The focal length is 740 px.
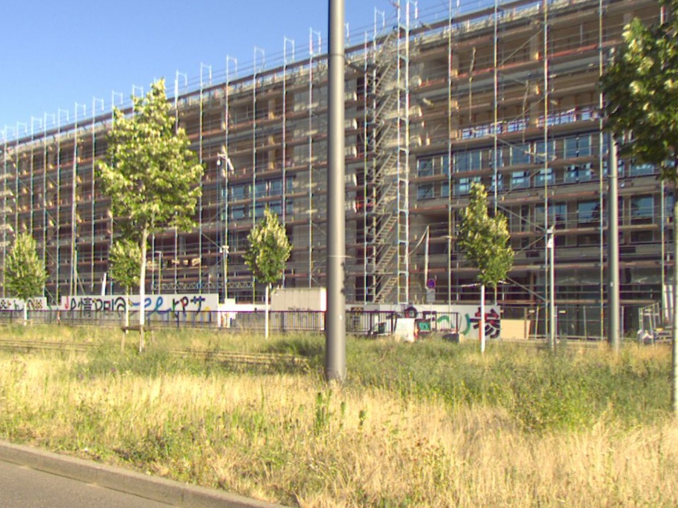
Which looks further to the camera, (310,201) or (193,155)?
(310,201)

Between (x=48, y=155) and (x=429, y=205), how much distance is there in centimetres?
4551

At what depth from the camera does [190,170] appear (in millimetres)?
15608

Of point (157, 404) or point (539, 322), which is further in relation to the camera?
point (539, 322)

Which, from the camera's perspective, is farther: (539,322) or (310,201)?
(310,201)

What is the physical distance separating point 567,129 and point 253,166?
1180 inches

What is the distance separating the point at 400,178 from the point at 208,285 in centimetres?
1878

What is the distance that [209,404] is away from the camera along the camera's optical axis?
10136mm

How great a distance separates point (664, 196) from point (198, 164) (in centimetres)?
3450

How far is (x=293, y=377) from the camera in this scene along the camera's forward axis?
1506 cm

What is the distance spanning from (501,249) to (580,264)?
2096cm

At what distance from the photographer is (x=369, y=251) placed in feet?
184

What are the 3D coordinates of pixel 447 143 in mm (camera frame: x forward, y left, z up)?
(51244, -7161, 7179)

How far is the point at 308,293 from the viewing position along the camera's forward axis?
49645 mm

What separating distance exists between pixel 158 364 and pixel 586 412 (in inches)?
350

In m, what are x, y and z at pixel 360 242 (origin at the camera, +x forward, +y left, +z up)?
(59.60, -1.61, 0.85)

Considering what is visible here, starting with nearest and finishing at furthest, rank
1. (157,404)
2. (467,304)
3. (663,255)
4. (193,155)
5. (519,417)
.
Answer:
(519,417) < (157,404) < (193,155) < (663,255) < (467,304)

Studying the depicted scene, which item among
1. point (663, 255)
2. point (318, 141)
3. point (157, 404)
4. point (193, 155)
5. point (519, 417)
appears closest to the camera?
point (519, 417)

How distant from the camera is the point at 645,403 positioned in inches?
356

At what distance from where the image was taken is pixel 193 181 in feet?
51.2

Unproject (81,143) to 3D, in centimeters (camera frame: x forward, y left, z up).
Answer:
(7702, 2755, 1159)

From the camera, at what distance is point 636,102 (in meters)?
9.70

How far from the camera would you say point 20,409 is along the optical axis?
28.9 feet
